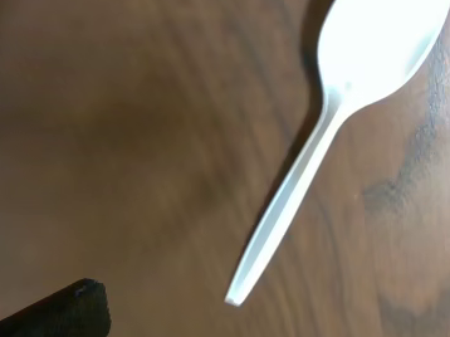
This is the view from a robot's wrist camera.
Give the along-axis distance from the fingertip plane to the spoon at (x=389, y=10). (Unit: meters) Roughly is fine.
0.08
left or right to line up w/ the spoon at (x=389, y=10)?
right
